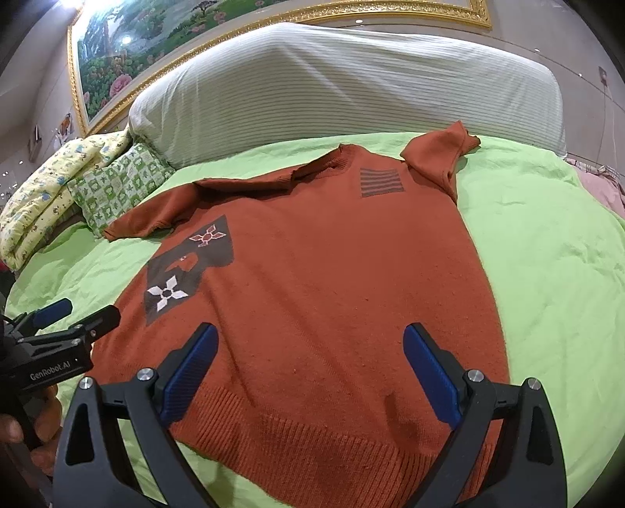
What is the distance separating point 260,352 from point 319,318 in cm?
5.6

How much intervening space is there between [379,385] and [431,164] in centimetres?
34.0

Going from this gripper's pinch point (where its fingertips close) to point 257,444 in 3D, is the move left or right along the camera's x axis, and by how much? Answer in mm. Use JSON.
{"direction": "left", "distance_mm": 35}

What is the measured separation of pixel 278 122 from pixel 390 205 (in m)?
0.418

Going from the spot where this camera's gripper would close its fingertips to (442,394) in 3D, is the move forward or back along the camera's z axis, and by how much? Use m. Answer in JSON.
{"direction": "back", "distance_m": 0.061}

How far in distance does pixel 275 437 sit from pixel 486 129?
2.435ft

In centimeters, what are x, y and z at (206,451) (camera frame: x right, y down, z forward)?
(-6.9, 12.8, 11.5)

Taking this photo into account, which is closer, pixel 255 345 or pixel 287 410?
pixel 287 410

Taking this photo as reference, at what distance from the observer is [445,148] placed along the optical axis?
361mm

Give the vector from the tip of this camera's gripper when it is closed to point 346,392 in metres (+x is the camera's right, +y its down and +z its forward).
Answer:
(0.024, 0.050, 0.014)

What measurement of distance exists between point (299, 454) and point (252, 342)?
0.098 metres

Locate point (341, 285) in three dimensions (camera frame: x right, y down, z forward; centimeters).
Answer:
(3.0, 2.2, 22.4)

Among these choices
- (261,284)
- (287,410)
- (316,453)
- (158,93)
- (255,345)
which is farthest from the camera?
(158,93)

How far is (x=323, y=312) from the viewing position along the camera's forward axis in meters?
0.203

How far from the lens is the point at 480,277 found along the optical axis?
0.175 m

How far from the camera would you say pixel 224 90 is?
1.616 ft

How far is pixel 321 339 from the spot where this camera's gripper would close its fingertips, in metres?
0.058

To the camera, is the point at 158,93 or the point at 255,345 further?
the point at 158,93

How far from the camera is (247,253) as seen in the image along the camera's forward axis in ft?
0.919

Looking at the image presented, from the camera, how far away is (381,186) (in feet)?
1.162

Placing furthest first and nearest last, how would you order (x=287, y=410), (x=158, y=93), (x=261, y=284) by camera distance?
(x=158, y=93) → (x=261, y=284) → (x=287, y=410)

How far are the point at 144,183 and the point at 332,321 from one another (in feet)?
2.458

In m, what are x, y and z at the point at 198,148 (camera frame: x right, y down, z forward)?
(-0.335, -0.344, 0.618)

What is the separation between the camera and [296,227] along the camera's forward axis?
31.1 centimetres

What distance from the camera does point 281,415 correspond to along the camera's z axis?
0.447 ft

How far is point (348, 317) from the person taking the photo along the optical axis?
194mm

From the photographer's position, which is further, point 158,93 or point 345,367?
point 158,93
